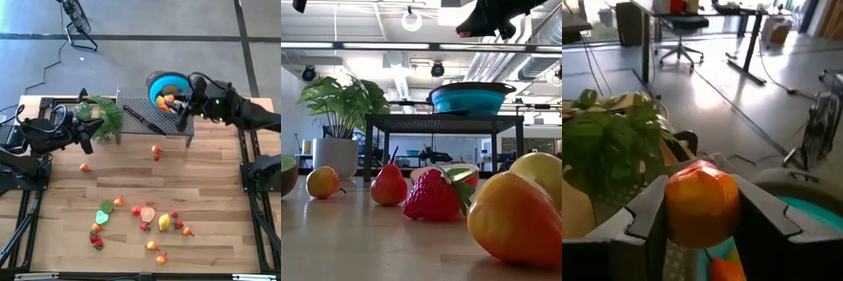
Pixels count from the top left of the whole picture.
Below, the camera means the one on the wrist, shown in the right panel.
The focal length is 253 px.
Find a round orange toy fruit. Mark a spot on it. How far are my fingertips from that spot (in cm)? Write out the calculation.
Where the fingertips would meet: at (701, 183), depth ≈ 10.9 cm
Round orange toy fruit: at (701, 200), depth ≈ 8.3 cm
Ahead = object depth - fingertip depth = 8.3 - 10.9 = -2.6 cm
Right of the fingertips ≈ -0.3 cm
Down from the fingertips ≈ 0.1 cm
Total distance = √(ahead² + right² + down²) = √((-2.6)² + (-0.3)² + 0.1²) = 2.6 cm
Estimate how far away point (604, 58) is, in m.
3.173
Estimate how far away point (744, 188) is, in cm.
8.9
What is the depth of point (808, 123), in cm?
162.2
